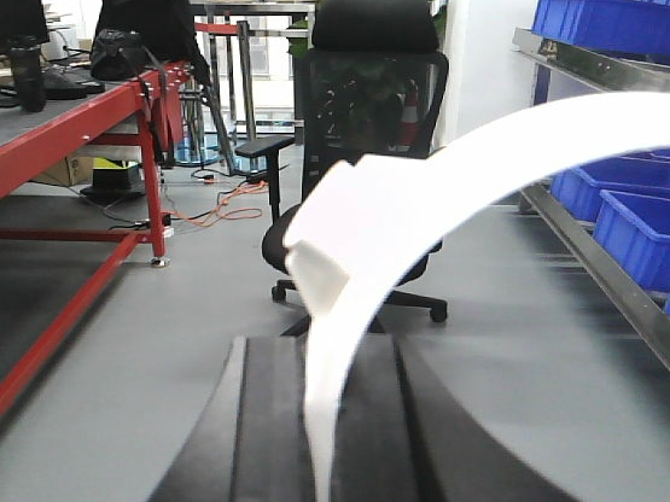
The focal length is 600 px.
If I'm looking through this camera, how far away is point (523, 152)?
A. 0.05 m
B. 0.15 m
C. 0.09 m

C

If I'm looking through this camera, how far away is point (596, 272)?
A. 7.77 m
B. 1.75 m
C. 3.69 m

B

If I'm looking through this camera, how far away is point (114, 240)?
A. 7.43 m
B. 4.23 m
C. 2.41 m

C

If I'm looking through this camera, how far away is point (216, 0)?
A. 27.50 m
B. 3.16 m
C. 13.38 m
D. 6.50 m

B

